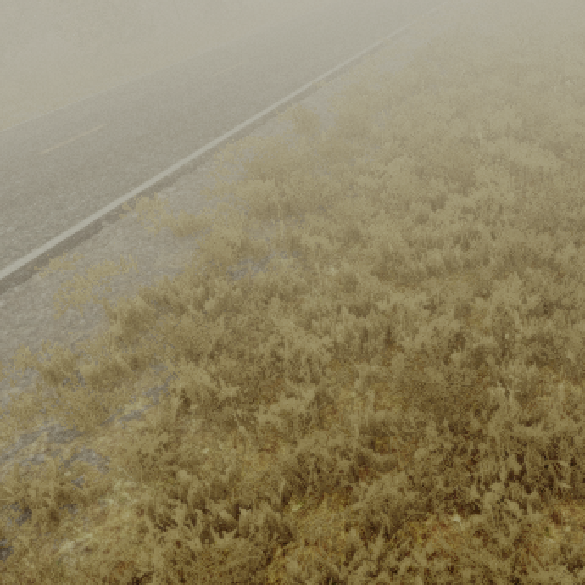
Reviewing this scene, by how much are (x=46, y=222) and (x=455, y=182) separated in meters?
6.28

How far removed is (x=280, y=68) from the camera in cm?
1519

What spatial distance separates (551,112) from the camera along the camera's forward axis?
29.5ft

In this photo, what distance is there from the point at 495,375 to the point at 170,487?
271 centimetres

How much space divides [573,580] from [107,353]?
477 cm

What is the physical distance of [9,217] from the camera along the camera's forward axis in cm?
938

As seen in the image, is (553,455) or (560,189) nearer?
(553,455)

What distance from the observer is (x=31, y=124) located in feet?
48.5

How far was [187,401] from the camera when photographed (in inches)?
208

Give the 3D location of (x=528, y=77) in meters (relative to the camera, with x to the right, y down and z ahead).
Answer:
(4.83, -4.42, 10.06)

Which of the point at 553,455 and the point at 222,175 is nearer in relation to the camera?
the point at 553,455

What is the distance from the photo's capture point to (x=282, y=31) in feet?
68.7

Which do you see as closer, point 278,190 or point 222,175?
point 278,190

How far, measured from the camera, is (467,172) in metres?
7.39

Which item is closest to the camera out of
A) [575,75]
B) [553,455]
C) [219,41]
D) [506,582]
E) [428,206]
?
[506,582]

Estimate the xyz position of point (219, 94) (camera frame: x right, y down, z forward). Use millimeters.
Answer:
(-1832, -5131, 13800)

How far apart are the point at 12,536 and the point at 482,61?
11693 mm

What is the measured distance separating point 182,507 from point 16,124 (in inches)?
557

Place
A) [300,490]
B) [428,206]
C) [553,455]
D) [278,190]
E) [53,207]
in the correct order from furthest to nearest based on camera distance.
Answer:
[53,207]
[278,190]
[428,206]
[300,490]
[553,455]

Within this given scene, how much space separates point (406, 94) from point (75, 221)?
7180 mm

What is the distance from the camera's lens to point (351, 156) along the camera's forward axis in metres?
9.29

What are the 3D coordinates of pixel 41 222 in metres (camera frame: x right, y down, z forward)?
(-3.78, -1.15, 9.02)

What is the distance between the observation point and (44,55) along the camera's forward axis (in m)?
26.6
